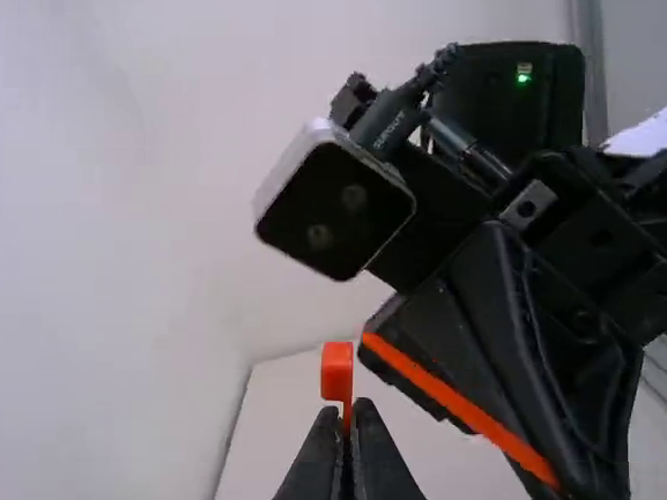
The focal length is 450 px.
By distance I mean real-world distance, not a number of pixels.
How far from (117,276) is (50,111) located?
0.781ft

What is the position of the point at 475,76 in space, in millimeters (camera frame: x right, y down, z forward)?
(66, -80, 208)

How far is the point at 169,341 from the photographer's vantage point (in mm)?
736

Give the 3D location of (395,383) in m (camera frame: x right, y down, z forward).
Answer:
(0.023, 0.050, 0.168)

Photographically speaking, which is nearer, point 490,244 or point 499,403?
point 499,403

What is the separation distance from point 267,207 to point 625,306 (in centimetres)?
12.0

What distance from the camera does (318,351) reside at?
1004mm

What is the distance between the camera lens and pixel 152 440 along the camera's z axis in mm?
613

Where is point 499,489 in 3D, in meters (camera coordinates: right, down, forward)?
(0.215, 0.309, 0.564)

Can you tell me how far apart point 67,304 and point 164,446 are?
0.248 meters

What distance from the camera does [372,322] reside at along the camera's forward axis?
0.173 metres

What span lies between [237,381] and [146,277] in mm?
332

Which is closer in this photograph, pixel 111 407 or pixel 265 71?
pixel 111 407

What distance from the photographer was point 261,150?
0.864 m

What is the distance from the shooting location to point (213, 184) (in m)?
0.890

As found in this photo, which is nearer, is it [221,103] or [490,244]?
[490,244]

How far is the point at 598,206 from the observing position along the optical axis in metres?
0.146

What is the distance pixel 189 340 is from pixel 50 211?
328mm

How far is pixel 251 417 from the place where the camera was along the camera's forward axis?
853mm

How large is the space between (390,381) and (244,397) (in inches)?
32.44

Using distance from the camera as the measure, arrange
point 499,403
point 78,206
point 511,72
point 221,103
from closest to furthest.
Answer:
point 499,403
point 511,72
point 78,206
point 221,103

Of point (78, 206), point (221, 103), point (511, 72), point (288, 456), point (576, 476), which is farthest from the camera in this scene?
point (221, 103)

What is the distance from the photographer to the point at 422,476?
24.28 inches
